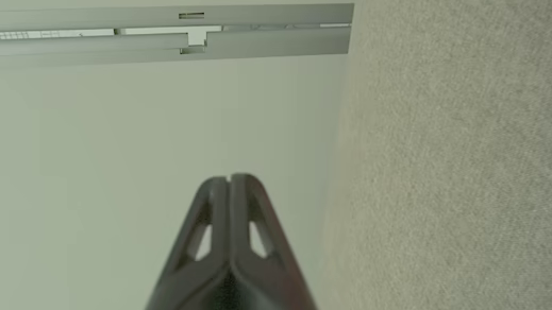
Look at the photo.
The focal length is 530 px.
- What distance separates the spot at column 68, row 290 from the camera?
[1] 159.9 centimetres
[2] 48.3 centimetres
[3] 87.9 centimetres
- 3
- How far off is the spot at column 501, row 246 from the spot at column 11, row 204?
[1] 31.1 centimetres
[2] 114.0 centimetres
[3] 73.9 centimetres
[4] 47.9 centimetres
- 3
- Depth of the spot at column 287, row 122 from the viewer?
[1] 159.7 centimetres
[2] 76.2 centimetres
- 2
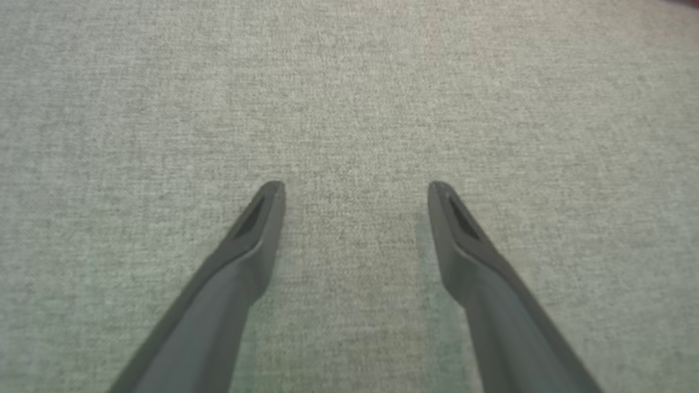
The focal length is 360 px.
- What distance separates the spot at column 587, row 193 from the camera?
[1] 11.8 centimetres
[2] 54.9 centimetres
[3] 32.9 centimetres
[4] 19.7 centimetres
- 1
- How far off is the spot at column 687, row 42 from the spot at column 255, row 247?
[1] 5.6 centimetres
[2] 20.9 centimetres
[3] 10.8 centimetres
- 2
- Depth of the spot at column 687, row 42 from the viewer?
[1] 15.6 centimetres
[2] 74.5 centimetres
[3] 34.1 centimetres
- 1
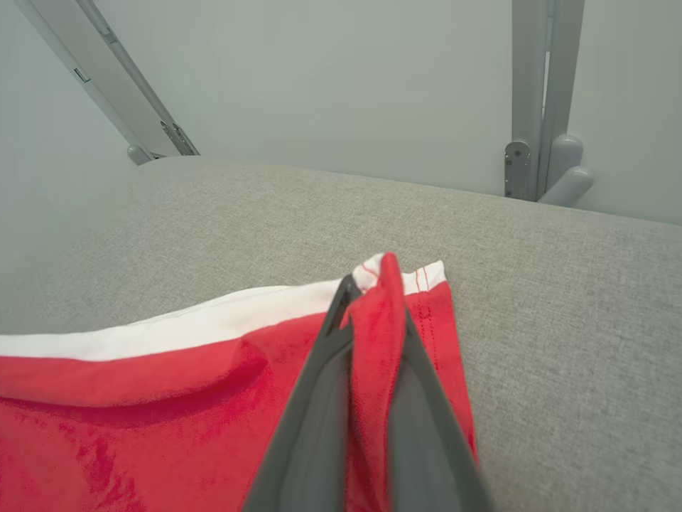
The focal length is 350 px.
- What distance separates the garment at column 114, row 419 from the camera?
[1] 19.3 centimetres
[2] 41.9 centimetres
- 1
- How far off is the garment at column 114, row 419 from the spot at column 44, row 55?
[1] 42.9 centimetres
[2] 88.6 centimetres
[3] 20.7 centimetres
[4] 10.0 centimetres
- 2
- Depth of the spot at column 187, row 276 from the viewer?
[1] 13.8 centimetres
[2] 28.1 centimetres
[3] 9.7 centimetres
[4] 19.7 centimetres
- 2
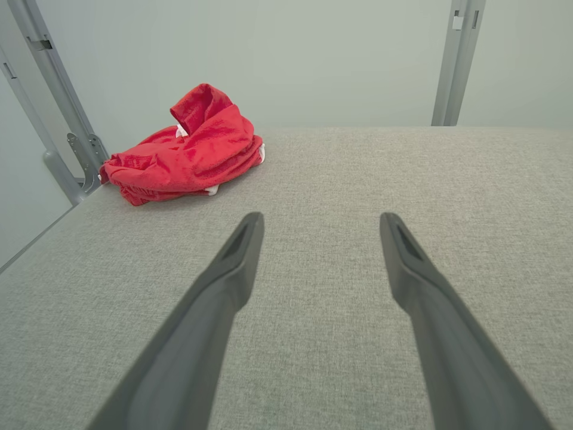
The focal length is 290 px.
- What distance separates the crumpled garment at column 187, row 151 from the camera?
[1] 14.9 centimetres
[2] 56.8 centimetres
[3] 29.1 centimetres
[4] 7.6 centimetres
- 3
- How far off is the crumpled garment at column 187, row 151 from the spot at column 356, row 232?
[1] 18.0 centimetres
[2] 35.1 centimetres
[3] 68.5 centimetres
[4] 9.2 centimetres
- 1
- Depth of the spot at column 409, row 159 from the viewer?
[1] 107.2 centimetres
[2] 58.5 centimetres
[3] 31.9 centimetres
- 3
